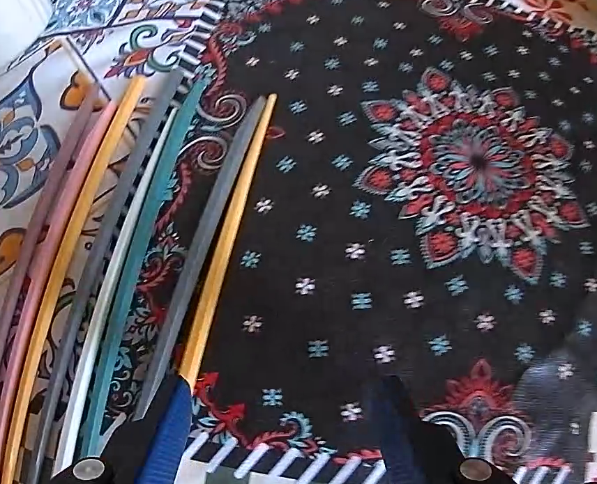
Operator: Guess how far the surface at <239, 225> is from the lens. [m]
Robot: The surface at <239, 225> appears at a camera distance of 0.161 meters.
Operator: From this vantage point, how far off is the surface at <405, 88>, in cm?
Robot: Measured from the camera, the surface at <405, 88> is 18.8 centimeters away.
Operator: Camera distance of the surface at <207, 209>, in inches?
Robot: The surface at <207, 209> is at a depth of 6.4 inches.
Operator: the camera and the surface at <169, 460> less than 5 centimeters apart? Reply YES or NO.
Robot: NO
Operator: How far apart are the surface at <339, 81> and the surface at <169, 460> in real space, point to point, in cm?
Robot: The distance separating the surface at <339, 81> and the surface at <169, 460> is roughly 16.8 centimeters.
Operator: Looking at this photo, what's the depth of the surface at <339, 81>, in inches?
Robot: The surface at <339, 81> is at a depth of 7.5 inches.
